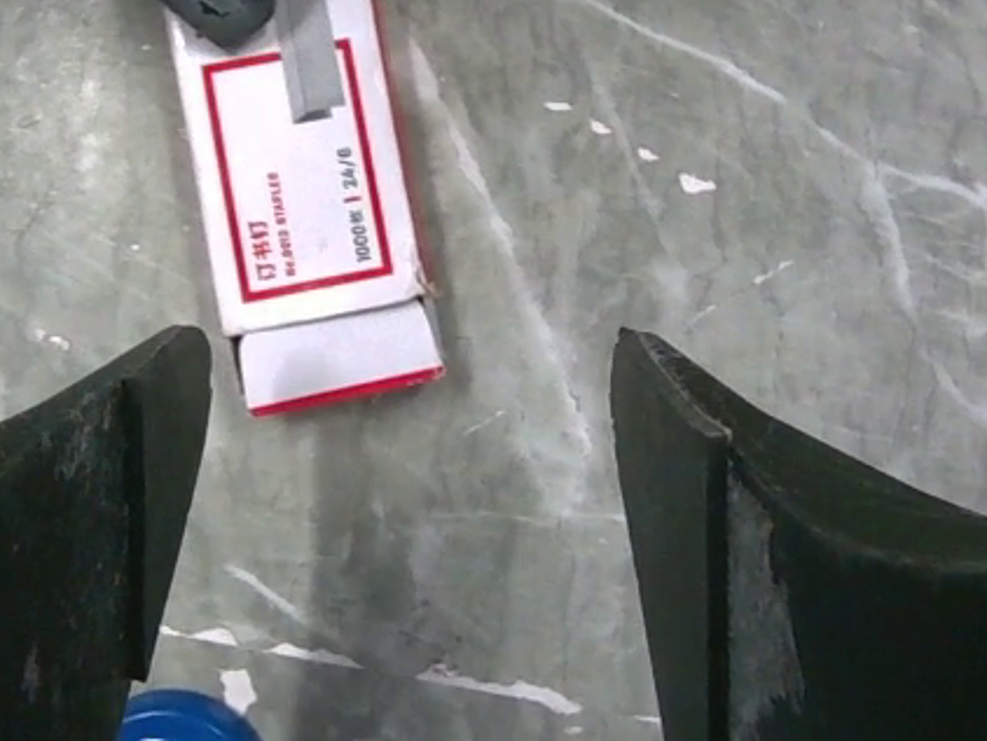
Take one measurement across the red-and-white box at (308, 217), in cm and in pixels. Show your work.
Actual size: about 6.8 cm
Edges: (272, 21), (342, 398)
Size in pixels = sqrt((342 - 272)^2 + (398 - 21)^2) = 383 px
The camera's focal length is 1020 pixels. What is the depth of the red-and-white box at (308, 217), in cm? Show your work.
Distance from the camera = focal length * actual size / size in pixels = 1020 * 6.8 / 383 = 18.1 cm
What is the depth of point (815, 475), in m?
0.087
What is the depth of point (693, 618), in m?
0.101
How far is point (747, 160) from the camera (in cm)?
19.7
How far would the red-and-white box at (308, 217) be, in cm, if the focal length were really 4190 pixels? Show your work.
Distance from the camera = focal length * actual size / size in pixels = 4190 * 6.8 / 383 = 74.4 cm
